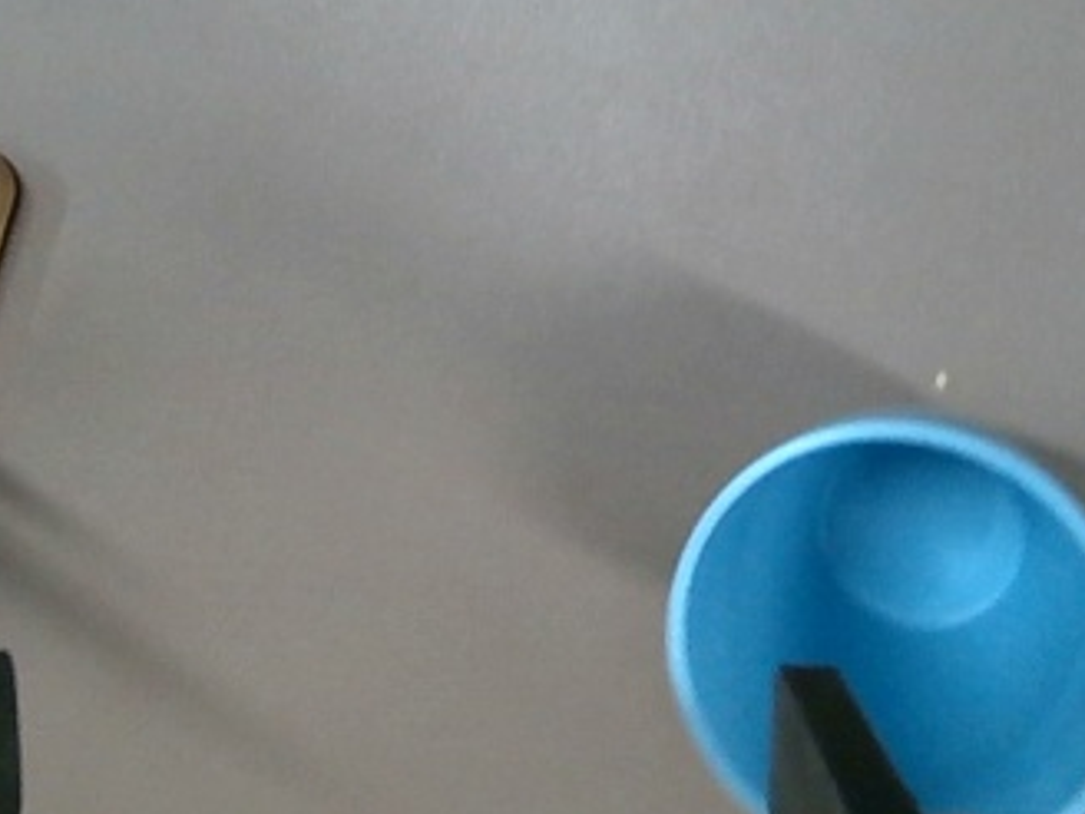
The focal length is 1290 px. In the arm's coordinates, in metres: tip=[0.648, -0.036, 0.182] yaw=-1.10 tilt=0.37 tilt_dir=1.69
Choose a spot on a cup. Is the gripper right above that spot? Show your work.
Cup: at (898, 550)
Going straight down, the gripper lands at: (681, 503)
Error right in the picture ≈ 0.054 m
Error up in the picture ≈ -0.010 m
Picture right, in the arm's axes = (cos(yaw), sin(yaw)) = (cos(-1.10), sin(-1.10)) = (0.454, -0.891)
Picture up, in the arm's axes = (-sin(yaw), cos(yaw)) = (0.891, 0.454)
Move = error right × picture right + error up × picture up = 0.054 × (0.454, -0.891) + (-0.010) × (0.891, 0.454) = (0.016, -0.053) m
Target = tip + move = (0.648, -0.036) + (0.016, -0.053) = (0.664, -0.089) m
Length of the move = √(0.016² + (-0.053)²) = 0.055 m
Lined up (within 0.02 m)? 0.055 ≥ 0.02, so no
